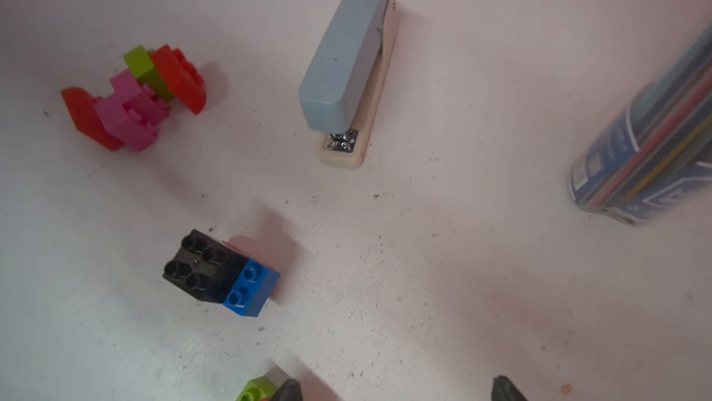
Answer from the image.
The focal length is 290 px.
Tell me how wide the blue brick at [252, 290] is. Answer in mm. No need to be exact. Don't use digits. twenty-three millimetres
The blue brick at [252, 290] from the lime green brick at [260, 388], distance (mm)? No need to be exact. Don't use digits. sixty-two millimetres
